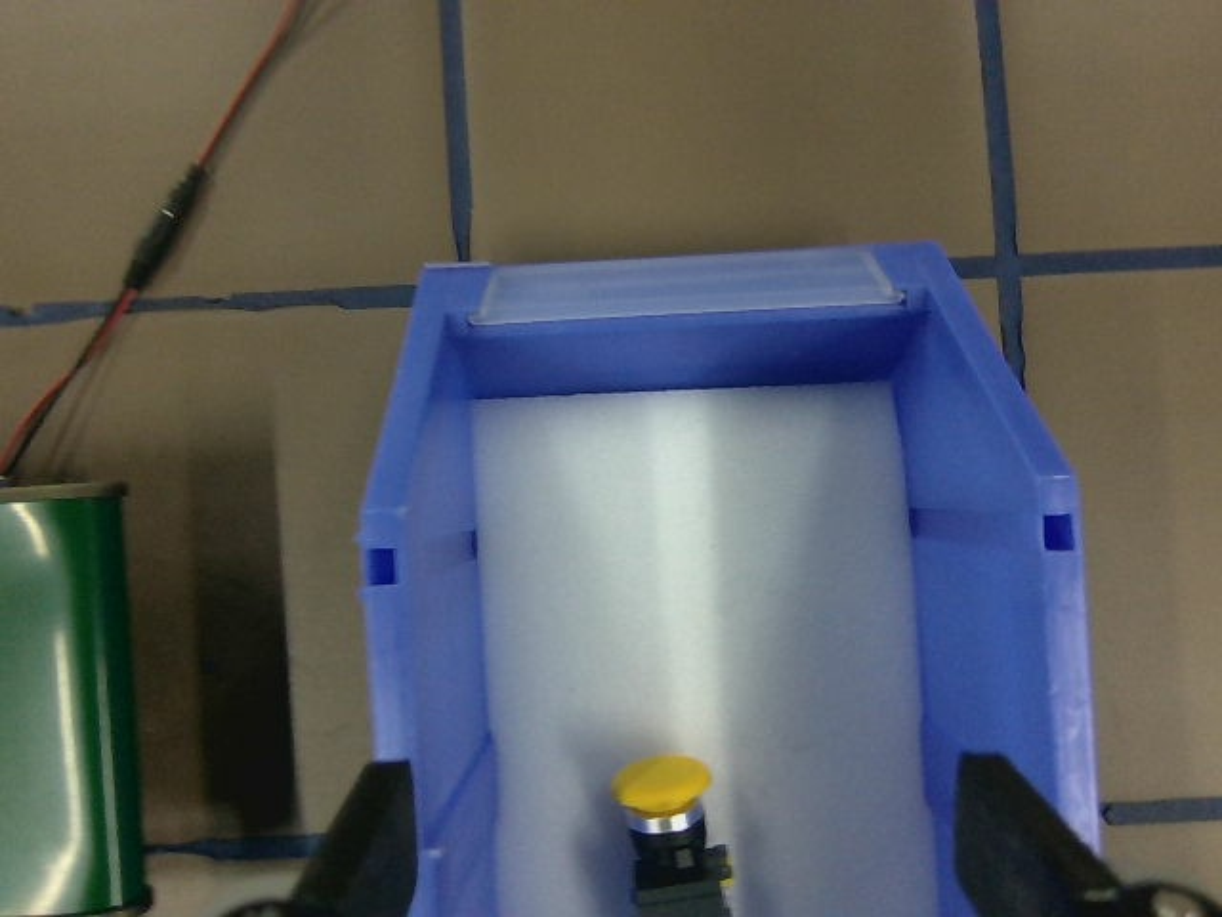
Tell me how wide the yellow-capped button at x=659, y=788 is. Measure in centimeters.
Somewhere near 2.5 centimeters.
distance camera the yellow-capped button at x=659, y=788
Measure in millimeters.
It's about 339 millimeters away.
